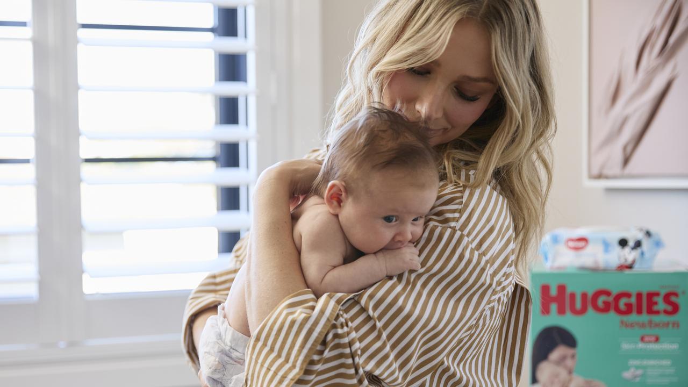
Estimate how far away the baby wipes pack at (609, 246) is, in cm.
187.9
